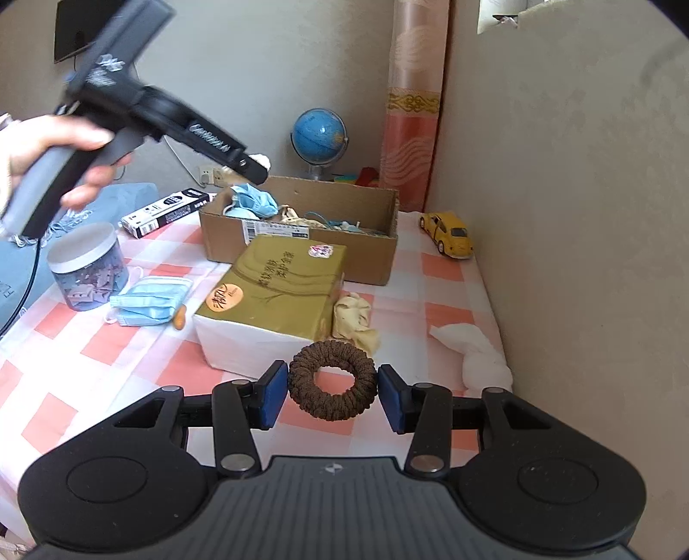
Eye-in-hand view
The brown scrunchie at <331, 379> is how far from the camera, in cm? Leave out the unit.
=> 25.5
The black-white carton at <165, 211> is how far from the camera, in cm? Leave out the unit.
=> 46.5
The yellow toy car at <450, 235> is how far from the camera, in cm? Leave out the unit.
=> 41.3
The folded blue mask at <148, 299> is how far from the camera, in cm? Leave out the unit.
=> 27.1
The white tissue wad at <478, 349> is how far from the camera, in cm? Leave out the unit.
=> 24.8
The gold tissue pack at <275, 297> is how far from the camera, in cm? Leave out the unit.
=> 23.9
